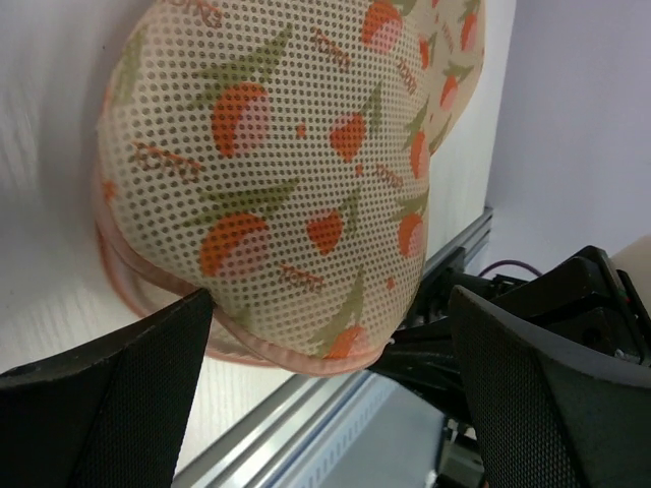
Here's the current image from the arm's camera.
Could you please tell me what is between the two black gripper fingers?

A cream mesh item with a fruit print and pink edging is between the two black gripper fingers.

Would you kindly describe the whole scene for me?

Two ridged black gripper fingers are positioned around a cream mesh item printed with orange-red fruit, green leaves and lettering, and edged in pink. More of the same patterned material lies further back on a white surface. A metal rail runs along the edge of the surface, and black mechanical parts and a thin purple cable are visible on the right.

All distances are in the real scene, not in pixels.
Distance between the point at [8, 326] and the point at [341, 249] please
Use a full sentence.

The point at [8, 326] and the point at [341, 249] are 12.4 cm apart.

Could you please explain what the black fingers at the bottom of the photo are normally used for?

They are normally used for gripping and holding objects.

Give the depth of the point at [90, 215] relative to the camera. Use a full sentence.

In camera coordinates, the point at [90, 215] has a depth of 14.4 cm.

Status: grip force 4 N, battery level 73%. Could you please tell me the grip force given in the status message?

The grip force is 4 N.

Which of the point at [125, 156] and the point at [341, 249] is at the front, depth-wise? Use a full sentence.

Of the point at [125, 156] and the point at [341, 249], the one in front from the camera's view is the point at [125, 156].

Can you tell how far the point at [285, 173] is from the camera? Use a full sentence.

The depth of the point at [285, 173] is 15.6 cm.

